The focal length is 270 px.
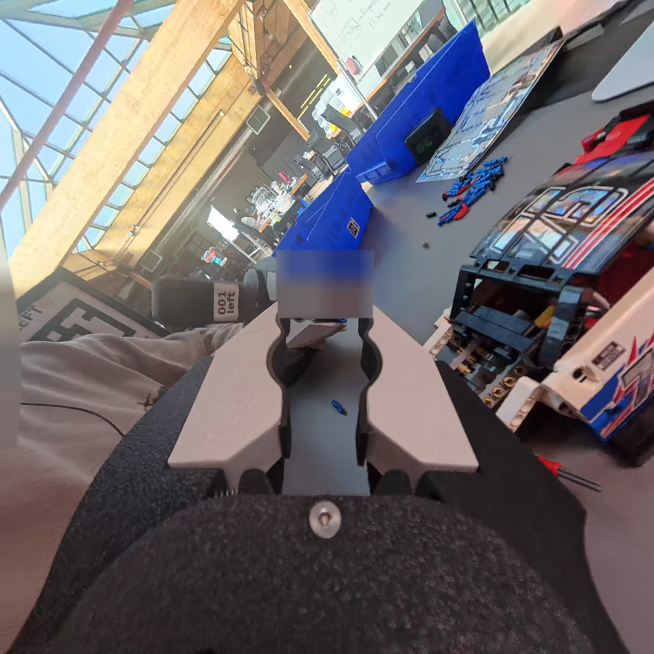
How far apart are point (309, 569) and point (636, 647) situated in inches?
5.58

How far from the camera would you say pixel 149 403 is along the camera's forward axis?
332 millimetres

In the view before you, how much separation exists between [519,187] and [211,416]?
364 millimetres

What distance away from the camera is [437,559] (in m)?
0.045

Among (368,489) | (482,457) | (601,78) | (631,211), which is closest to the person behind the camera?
(482,457)

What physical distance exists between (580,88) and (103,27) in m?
5.927

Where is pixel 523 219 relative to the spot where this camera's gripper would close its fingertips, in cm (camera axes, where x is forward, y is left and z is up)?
(0.4, -11.2, 4.7)

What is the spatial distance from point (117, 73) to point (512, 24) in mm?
5949

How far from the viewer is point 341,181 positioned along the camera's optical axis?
1.807 feet

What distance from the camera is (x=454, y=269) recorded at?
289mm

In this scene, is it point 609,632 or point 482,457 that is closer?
point 609,632

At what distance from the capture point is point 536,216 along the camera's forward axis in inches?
5.94

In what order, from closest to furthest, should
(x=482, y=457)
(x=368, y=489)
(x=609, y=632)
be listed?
(x=609, y=632)
(x=482, y=457)
(x=368, y=489)

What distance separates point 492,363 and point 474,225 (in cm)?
21.4

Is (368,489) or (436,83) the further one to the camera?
(436,83)

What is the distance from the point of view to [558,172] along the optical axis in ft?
0.564

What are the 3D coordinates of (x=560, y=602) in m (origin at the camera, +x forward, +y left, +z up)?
(0.043, -0.037, -0.044)

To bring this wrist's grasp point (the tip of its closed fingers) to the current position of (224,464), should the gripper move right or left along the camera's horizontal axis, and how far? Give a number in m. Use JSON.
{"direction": "left", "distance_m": 0.023}

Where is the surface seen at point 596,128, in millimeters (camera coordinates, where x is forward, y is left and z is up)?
(258, -254, 187)

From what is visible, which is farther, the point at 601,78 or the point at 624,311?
the point at 601,78

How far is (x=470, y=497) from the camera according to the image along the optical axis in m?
0.056

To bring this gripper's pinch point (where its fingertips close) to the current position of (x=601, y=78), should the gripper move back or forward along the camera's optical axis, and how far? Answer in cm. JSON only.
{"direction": "forward", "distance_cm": 14.5}

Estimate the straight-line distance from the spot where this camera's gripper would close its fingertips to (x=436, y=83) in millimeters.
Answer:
651

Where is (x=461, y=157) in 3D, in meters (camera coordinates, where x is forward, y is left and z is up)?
(0.427, -0.210, 0.264)

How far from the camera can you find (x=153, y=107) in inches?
159.79

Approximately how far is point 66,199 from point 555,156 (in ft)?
20.135

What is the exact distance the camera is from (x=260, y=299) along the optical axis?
0.258m
